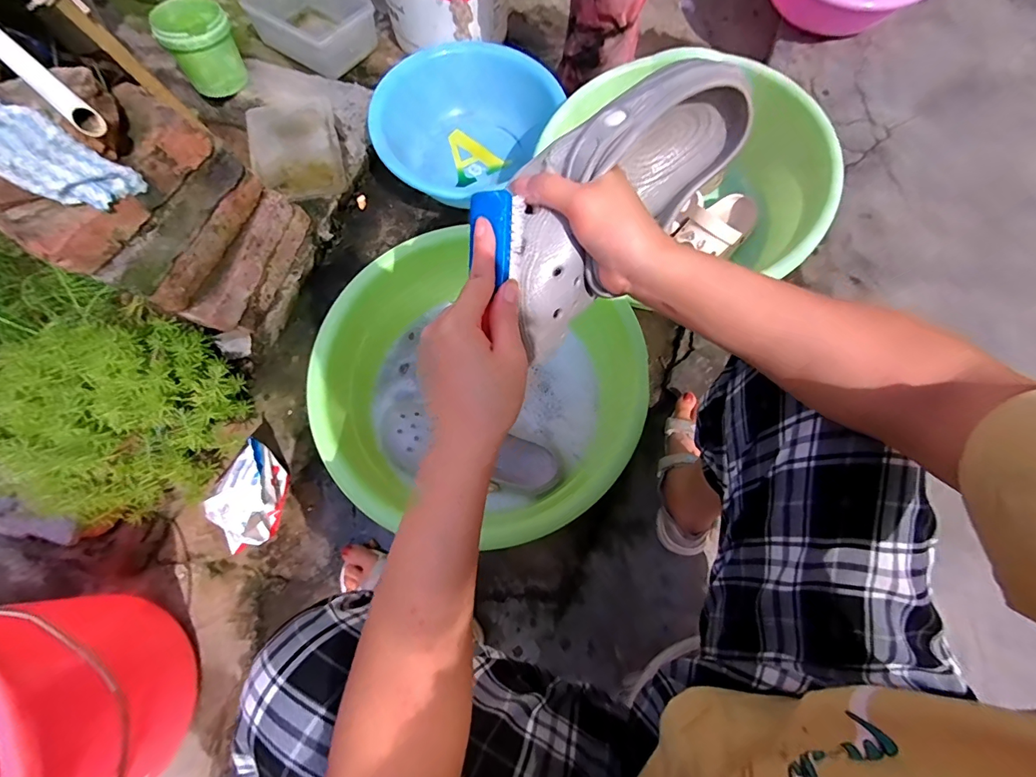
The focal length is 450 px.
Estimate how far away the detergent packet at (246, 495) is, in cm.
66.6
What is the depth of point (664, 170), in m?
0.297
